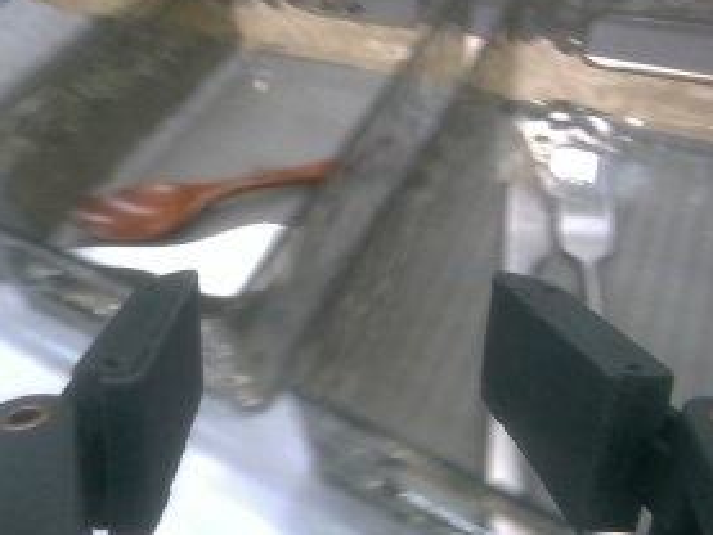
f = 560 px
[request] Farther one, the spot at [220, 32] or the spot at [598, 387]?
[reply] The spot at [220, 32].
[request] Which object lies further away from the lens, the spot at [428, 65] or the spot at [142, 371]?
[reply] The spot at [428, 65].
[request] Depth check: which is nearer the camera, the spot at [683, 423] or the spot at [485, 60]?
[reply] The spot at [683, 423].
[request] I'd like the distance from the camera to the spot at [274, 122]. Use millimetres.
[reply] 352 mm.
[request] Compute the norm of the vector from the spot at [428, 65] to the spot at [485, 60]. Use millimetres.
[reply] 26 mm.
